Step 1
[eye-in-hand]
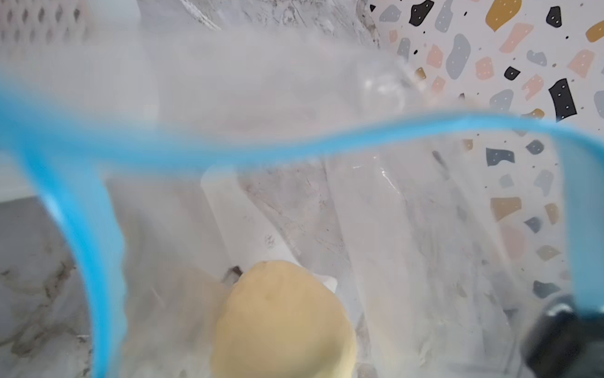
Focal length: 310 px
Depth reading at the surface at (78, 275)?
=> 17.3 centimetres.
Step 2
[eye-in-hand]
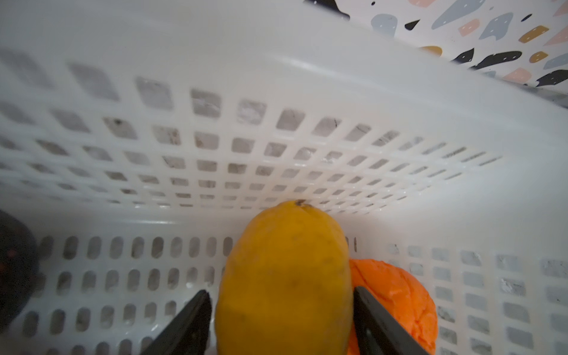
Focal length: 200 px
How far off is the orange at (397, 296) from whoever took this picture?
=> 9.3 centimetres.
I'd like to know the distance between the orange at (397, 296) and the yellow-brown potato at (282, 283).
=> 6.1 centimetres.
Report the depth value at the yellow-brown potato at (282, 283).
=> 6.9 centimetres.
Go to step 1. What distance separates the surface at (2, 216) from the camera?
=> 16.3 centimetres.
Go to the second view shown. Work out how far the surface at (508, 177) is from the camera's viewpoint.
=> 8.7 centimetres.
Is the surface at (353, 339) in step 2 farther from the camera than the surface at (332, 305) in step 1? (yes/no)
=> No.
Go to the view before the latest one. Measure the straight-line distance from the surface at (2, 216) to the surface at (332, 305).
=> 17.9 centimetres.
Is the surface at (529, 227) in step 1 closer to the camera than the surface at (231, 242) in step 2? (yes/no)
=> No.
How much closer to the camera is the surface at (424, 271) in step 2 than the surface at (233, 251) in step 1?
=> 11.7 centimetres.
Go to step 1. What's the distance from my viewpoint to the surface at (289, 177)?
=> 30.5 centimetres.
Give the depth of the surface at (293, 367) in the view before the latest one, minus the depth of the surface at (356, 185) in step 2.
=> 2.2 centimetres.
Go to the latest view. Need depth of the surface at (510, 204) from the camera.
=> 9.2 centimetres.
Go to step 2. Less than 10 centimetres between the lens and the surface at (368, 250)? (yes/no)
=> No.
